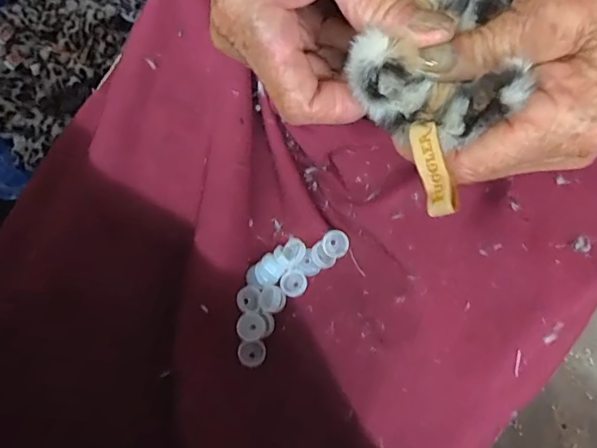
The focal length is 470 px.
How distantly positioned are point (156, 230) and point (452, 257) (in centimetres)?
17.2

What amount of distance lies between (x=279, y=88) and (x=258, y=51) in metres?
0.02

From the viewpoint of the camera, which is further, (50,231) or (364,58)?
(50,231)

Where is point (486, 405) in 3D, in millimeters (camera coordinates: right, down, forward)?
(90, 87, 220)

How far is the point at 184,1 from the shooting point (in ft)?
0.97

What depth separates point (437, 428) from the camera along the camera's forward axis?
218 millimetres

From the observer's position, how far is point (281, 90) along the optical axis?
185mm

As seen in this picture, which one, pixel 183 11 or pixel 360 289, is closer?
pixel 360 289

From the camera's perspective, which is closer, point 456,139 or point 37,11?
point 456,139

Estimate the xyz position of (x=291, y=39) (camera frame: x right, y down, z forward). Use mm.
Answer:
(-2, -69, 176)

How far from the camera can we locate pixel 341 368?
0.26 m

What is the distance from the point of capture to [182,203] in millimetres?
287

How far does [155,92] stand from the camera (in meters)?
0.29

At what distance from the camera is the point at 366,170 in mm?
273

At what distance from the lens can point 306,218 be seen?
0.30m

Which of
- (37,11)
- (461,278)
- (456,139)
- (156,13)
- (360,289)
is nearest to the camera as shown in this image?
(456,139)

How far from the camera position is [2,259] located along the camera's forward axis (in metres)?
0.28

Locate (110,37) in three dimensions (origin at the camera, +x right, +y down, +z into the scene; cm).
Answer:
(-35.0, -34.7, 90.0)

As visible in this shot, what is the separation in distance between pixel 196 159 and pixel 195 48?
7.0cm

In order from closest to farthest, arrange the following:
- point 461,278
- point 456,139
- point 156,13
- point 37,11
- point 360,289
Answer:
point 456,139, point 461,278, point 360,289, point 156,13, point 37,11

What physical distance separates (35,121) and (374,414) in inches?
35.87

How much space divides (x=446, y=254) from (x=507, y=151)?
8.7 cm

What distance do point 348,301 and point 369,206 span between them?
2.23 inches
